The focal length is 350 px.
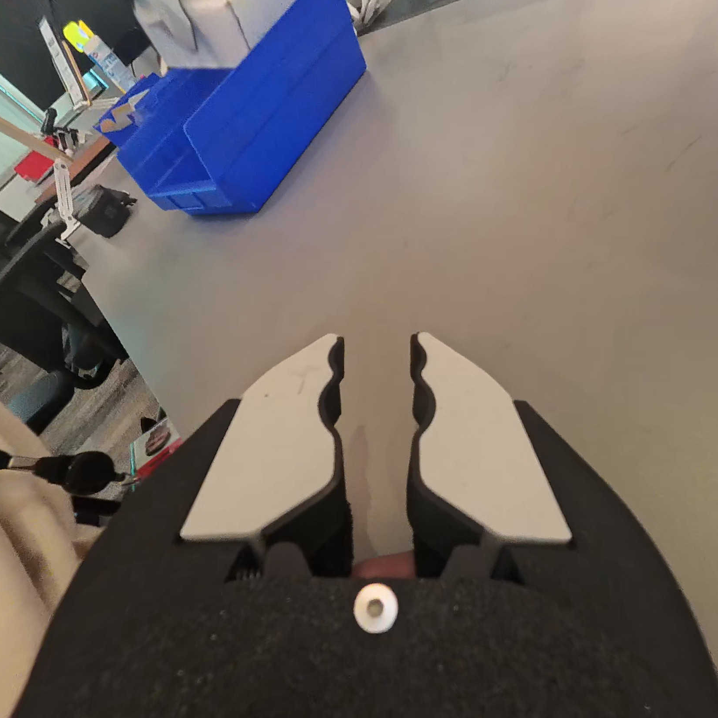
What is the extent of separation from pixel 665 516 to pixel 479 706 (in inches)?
4.57

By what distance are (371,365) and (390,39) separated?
526 millimetres

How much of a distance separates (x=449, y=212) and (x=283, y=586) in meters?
0.251

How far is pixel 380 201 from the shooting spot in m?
0.301

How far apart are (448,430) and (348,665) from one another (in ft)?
0.164

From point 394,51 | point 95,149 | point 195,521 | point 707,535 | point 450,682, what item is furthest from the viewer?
point 95,149

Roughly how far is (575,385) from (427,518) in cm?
11.4

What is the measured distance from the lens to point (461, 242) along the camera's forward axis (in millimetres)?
226

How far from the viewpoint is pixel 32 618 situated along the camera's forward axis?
7.44 inches

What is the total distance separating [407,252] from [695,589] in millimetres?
219

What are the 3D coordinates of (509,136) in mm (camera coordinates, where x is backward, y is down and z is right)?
(-256, -164, 112)

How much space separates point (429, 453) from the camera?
77 millimetres

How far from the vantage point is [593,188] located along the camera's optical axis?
0.193 m

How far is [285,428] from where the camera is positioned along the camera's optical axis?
3.36 inches

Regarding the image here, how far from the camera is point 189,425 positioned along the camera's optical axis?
279mm

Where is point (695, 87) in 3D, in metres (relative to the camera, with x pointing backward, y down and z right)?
(-0.191, -0.155, 0.193)

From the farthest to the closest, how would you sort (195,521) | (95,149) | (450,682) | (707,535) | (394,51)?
(95,149), (394,51), (707,535), (195,521), (450,682)

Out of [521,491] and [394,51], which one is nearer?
[521,491]

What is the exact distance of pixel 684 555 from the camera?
0.105m

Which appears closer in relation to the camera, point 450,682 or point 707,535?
point 450,682

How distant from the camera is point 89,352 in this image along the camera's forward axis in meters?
1.093

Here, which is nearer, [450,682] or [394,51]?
[450,682]

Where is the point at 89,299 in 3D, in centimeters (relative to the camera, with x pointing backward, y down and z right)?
(-121.8, -19.6, -87.6)
